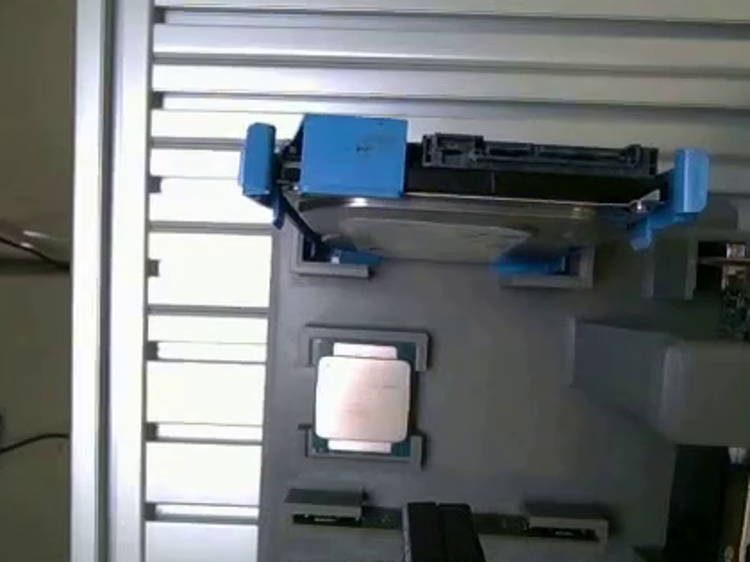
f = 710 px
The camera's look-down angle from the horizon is 87 degrees.
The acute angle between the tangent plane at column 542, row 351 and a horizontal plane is 0 degrees.
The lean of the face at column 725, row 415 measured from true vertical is 86 degrees.
